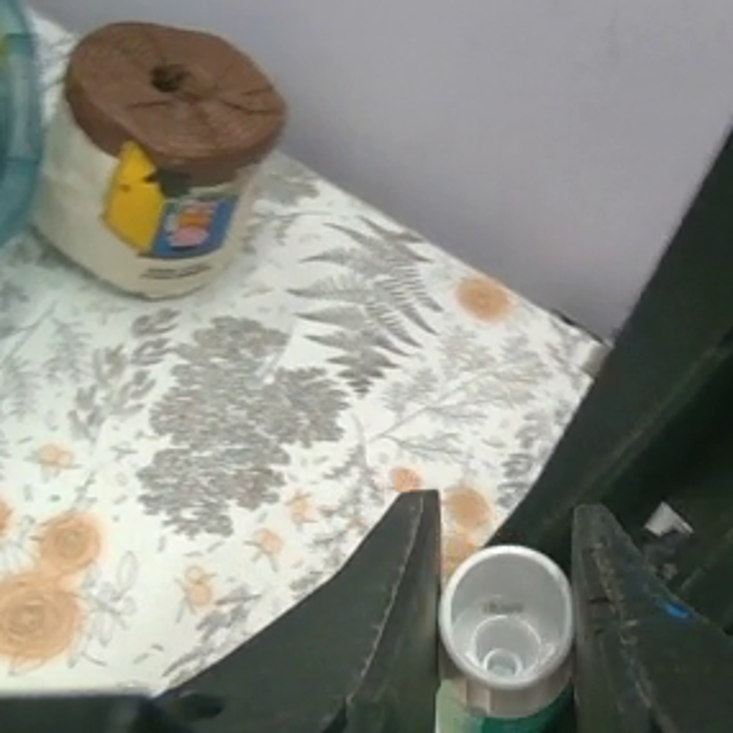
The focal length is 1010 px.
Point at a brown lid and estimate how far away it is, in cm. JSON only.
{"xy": [175, 93], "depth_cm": 54.5}
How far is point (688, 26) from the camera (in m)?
0.60
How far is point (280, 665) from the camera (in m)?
0.08
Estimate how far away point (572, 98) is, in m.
0.66
